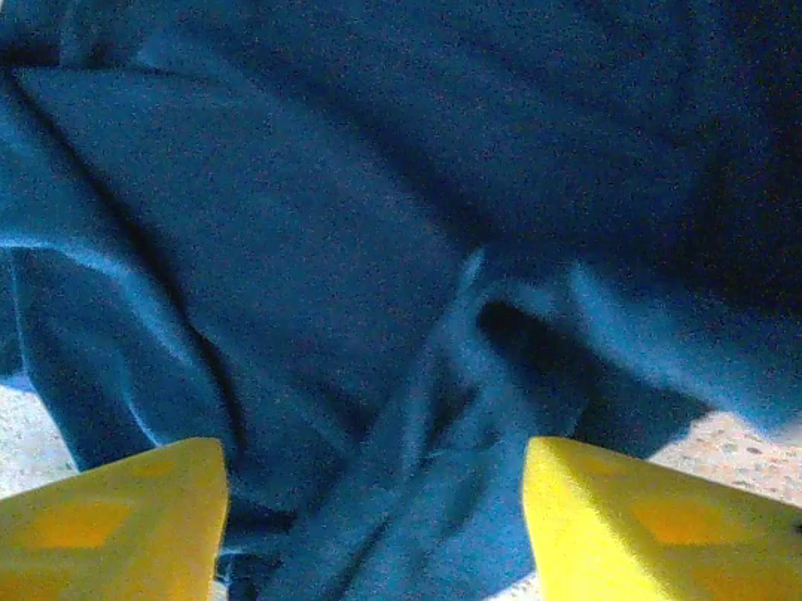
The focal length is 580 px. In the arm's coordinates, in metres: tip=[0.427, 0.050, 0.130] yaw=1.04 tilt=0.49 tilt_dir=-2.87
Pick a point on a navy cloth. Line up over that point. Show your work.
Navy cloth: at (371, 188)
Spot straight below the gripper: (482, 326)
Error right in the picture ≈ -0.042 m
Error up in the picture ≈ 0.042 m
Picture right, in the arm's axes = (cos(yaw), sin(yaw)) = (cos(1.04), sin(1.04)) = (0.506, 0.862)
Picture up, in the arm's axes = (-sin(yaw), cos(yaw)) = (-0.862, 0.506)
Move = error right × picture right + error up × picture up = -0.042 × (0.506, 0.862) + 0.042 × (-0.862, 0.506) = (-0.057, -0.015) m
New position = tip + move = (0.427, 0.050) + (-0.057, -0.015) = (0.370, 0.035) m
Length of the move = √((-0.057)² + (-0.015)²) = 0.059 m
Lined up before moving (within 0.02 m)? 0.059 ≥ 0.02, so no
